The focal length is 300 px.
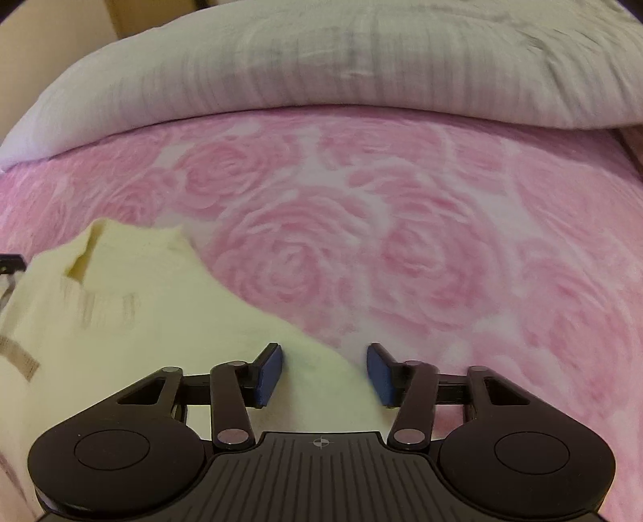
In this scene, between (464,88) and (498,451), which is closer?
(498,451)

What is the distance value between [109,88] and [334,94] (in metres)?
0.33

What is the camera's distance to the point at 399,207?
0.19 m

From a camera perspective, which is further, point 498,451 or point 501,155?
point 501,155

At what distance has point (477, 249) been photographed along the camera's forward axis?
16.9 cm

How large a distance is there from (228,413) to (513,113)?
307 millimetres

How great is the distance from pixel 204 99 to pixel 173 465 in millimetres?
331

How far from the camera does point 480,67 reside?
0.18 meters

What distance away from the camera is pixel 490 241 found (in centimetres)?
17.0

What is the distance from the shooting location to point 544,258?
0.16m

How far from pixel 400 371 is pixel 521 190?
0.19m

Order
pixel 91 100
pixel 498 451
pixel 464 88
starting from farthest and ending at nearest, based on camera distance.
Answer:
pixel 91 100 → pixel 464 88 → pixel 498 451

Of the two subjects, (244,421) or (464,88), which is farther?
(464,88)

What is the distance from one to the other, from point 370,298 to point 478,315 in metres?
0.06

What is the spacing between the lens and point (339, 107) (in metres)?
0.25

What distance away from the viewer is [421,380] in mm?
82

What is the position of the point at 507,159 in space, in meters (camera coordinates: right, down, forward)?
(0.168, -0.103, 0.202)

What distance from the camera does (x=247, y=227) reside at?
0.651 ft

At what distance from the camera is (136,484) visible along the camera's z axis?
0.123 feet

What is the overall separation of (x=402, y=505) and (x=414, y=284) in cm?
13.8

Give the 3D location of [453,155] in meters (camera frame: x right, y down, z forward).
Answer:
(0.115, -0.101, 0.210)

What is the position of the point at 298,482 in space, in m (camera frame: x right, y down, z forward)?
(-0.002, 0.036, 0.044)

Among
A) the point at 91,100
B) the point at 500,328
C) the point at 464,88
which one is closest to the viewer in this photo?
the point at 500,328
